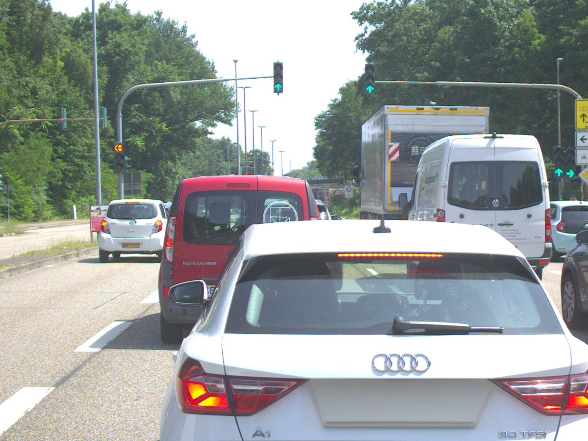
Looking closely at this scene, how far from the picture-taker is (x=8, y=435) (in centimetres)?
813

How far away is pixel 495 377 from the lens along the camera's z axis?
4292 millimetres

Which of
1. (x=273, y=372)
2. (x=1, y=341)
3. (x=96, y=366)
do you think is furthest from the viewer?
(x=1, y=341)

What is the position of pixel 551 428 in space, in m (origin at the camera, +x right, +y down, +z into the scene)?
(0.89, 0.71, 4.34)

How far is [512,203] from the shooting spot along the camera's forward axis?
2080 centimetres

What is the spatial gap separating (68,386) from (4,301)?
864 cm

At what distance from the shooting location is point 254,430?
4.32 meters

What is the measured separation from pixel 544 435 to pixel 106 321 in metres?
11.8

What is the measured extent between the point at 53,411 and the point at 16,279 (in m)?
14.7

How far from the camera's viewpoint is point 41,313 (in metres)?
16.8

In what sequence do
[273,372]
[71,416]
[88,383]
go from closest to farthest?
[273,372] → [71,416] → [88,383]

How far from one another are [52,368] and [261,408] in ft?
24.0

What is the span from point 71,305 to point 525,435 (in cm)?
1426

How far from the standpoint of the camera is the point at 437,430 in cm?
429

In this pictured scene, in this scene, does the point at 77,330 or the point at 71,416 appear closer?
the point at 71,416

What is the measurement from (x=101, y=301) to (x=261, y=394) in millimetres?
14633

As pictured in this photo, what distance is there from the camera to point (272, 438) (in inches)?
168

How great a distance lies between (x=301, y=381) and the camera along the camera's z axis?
14.1 feet

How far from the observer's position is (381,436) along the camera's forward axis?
173 inches

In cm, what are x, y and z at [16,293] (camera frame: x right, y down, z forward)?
(-443, 116, 2014)

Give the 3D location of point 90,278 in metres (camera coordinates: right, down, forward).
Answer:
(-3.87, 1.09, 24.05)

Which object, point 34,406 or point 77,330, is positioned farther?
point 77,330

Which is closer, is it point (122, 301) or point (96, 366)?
point (96, 366)
